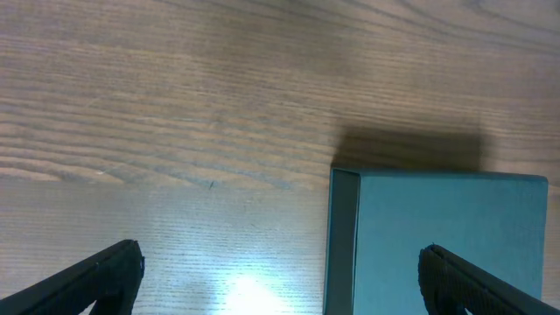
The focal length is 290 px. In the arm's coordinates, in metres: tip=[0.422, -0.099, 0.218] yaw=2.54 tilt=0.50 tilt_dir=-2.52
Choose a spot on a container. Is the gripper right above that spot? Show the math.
Container: at (437, 236)
Where the gripper would land: (245, 189)
Error right in the image ≈ 0.173 m
Error up in the image ≈ -0.036 m
Image right, in the arm's axes = (cos(yaw), sin(yaw)) = (cos(2.54), sin(2.54)) = (-0.824, 0.566)
Image up, in the arm's axes = (-sin(yaw), cos(yaw)) = (-0.566, -0.824)
Move = error right × image right + error up × image up = 0.173 × (-0.824, 0.566) + (-0.036) × (-0.566, -0.824) = (-0.122, 0.128) m
New position = tip + move = (0.422, -0.099) + (-0.122, 0.128) = (0.300, 0.029) m
Length of the move = √((-0.122)² + 0.128²) = 0.177 m
Lined up (within 0.02 m)? 0.177 ≥ 0.02, so no
